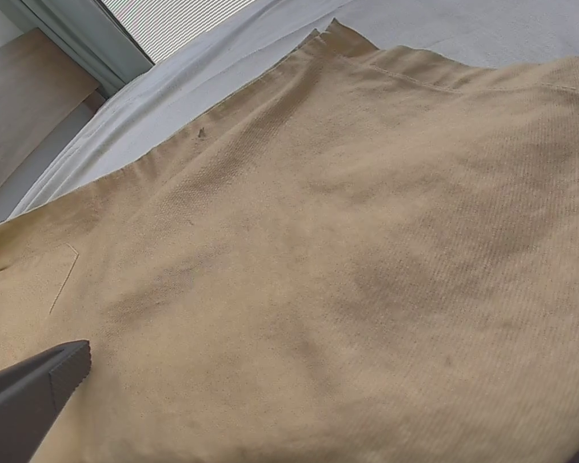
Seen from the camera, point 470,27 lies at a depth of 14 cm.
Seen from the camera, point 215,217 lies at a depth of 12 cm.
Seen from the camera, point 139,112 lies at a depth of 41 cm.
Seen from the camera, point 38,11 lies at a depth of 67 cm.
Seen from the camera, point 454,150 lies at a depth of 9 cm.
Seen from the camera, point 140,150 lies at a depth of 30 cm.
